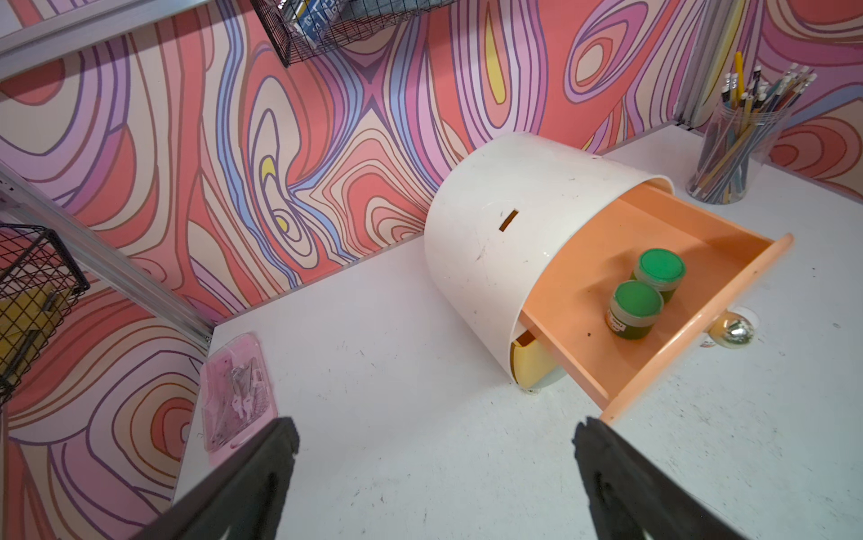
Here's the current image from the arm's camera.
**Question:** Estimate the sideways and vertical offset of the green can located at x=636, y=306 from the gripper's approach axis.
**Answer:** The gripper should go 15.5 cm to the right and 4.2 cm down.

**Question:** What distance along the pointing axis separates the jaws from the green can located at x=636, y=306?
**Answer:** It's 13.0 cm.

